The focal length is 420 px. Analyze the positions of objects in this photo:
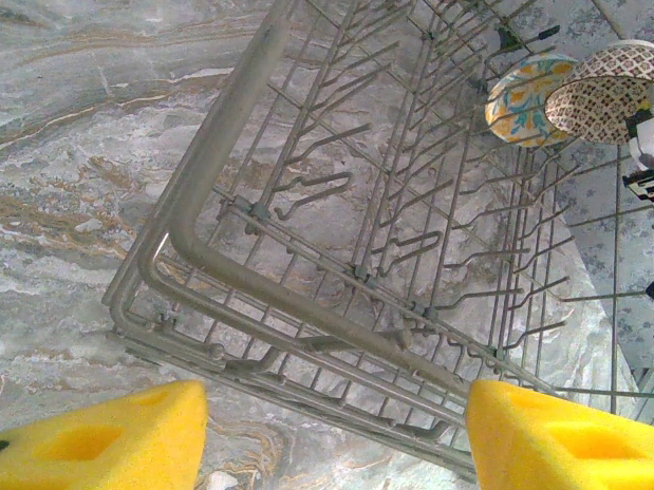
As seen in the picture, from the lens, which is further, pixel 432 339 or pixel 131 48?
pixel 432 339

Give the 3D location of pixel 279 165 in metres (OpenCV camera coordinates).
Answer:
(-0.042, -0.071, 0.372)

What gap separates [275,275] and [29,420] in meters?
0.188

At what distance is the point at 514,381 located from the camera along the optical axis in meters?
0.476

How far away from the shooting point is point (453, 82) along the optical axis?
1.773 feet

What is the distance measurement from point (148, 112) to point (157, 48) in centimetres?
6.0

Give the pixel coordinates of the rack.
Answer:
[230,131]

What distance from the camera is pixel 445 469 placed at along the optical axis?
398 millimetres

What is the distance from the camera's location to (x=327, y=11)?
1.480ft

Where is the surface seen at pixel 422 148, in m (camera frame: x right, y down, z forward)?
(0.111, -0.113, 0.482)

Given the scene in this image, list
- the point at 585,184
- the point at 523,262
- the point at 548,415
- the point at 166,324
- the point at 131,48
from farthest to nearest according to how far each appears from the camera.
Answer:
1. the point at 585,184
2. the point at 523,262
3. the point at 131,48
4. the point at 166,324
5. the point at 548,415

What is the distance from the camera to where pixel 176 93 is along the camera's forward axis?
0.340 metres

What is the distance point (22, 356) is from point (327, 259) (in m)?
0.233

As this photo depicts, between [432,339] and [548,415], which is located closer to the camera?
[548,415]

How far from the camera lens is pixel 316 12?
442mm

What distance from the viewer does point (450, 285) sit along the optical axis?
1.499 ft

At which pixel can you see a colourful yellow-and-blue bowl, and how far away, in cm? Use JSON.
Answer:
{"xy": [526, 97], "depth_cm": 46.5}

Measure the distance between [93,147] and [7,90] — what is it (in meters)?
0.061

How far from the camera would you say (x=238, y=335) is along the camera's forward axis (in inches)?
12.69
